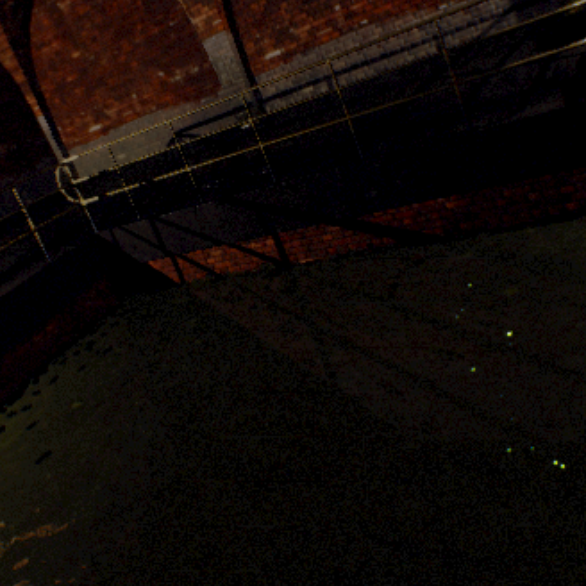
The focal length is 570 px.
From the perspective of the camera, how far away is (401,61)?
8.48 m

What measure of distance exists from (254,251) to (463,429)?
375 cm

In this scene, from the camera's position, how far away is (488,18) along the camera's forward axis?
25.7ft

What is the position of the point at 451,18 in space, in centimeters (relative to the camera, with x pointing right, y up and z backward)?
(223, 391, -797)

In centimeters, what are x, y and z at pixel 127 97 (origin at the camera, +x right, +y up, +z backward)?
(-320, 379, -1031)

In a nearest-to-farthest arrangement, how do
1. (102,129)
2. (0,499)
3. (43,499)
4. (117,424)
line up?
(0,499)
(43,499)
(117,424)
(102,129)

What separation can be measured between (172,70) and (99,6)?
1882mm

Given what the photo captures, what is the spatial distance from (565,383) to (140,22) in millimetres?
8549

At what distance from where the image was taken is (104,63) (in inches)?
397

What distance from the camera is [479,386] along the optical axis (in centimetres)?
827

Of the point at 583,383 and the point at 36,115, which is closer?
the point at 583,383

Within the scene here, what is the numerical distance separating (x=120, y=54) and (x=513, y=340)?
8.02m

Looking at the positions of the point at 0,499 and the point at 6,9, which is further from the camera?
the point at 6,9

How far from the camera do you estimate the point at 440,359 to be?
826 cm

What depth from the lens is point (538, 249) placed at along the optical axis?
23.1 ft

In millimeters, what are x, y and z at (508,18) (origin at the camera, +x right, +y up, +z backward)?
(2914, 3771, -7776)

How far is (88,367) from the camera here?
8.88m

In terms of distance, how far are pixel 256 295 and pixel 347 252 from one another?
5.50 feet

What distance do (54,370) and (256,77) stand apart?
18.7 feet

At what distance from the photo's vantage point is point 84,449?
8.68 meters

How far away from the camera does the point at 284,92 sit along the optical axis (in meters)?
9.28

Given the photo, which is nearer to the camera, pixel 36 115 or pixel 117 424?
pixel 117 424

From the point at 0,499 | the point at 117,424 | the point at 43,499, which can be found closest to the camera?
the point at 0,499
